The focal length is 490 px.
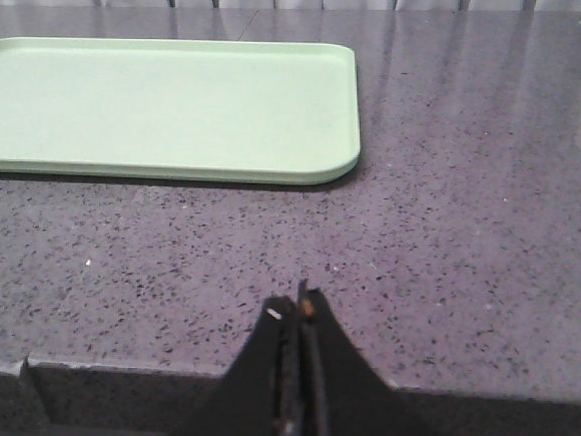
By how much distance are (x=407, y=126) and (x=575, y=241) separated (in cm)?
14.7

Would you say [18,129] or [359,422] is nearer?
[359,422]

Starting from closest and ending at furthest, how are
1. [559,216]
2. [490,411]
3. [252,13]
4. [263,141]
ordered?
[490,411] < [559,216] < [263,141] < [252,13]

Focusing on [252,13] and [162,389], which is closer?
[162,389]

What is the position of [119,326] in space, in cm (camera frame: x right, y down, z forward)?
(-6.8, 4.3, 19.9)

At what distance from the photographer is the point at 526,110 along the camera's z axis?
38.0 cm

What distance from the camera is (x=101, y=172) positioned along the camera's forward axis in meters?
0.288

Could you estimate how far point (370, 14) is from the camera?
26.60 inches

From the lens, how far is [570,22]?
24.42 inches

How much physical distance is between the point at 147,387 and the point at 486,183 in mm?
213

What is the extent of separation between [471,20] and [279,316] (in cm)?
64.7

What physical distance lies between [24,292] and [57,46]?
384 mm

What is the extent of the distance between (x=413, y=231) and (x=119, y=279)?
143 millimetres

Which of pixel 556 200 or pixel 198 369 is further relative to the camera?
pixel 556 200

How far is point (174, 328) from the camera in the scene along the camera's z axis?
19.8cm

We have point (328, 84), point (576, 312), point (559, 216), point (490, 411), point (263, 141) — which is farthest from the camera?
point (328, 84)

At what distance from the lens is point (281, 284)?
0.219 metres

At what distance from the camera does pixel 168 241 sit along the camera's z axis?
0.804 ft

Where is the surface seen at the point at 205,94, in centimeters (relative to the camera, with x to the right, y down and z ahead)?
(-7.0, -10.2, 40.3)

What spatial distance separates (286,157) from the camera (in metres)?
0.313

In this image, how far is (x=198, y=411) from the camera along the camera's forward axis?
7.1cm

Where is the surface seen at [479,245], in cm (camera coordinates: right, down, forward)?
(9.1, 1.3, 24.1)

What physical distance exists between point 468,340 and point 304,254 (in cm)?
8.1
